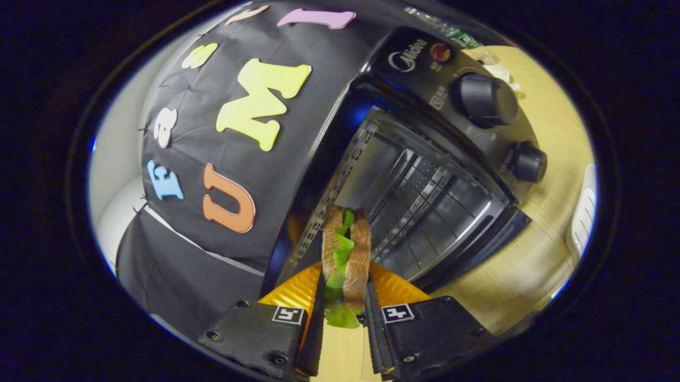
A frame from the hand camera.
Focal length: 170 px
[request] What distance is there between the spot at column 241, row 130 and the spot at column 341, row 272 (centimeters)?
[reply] roughly 61.3 cm
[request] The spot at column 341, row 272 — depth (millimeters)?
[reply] 103 mm from the camera.
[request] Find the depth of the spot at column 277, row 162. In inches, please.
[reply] Somewhere near 21.5 in.
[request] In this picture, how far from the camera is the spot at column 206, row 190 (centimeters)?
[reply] I'd say 56.3 cm.
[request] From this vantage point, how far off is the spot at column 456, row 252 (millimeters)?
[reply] About 140 mm from the camera.
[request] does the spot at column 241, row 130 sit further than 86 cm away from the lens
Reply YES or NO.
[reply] NO.
